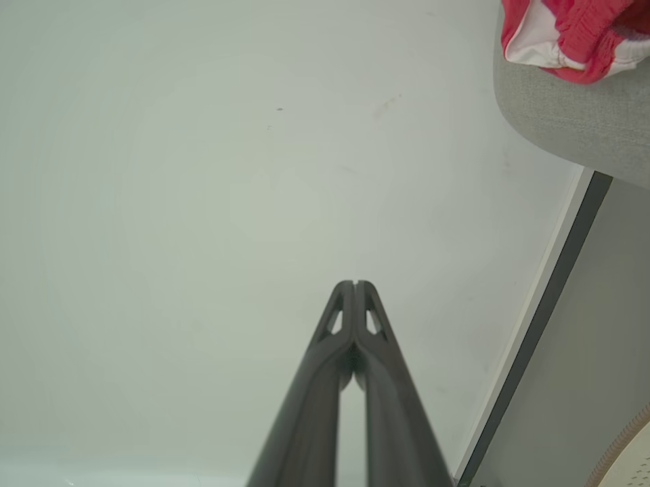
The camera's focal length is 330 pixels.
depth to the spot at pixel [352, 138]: 0.549 m
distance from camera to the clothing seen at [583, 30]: 0.158 m
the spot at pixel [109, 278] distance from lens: 0.675 m
